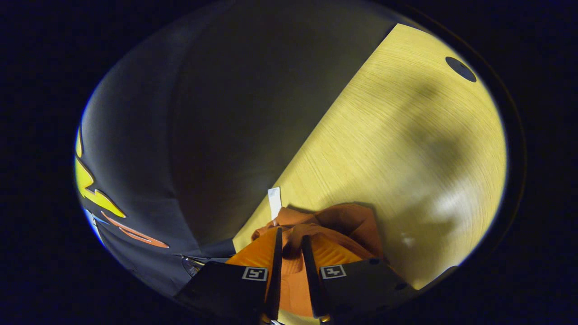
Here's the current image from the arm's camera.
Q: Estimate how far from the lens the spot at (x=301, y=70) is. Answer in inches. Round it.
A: approximately 5 inches
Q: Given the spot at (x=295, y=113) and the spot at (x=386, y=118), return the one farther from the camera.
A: the spot at (x=295, y=113)
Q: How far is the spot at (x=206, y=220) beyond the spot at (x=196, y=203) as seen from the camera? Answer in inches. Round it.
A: approximately 3 inches
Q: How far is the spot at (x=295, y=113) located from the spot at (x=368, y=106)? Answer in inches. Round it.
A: approximately 4 inches
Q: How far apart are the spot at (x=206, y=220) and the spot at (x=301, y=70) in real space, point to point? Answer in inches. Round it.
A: approximately 17 inches
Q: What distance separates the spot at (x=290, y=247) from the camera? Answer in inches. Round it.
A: approximately 4 inches
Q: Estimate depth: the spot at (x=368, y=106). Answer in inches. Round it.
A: approximately 7 inches
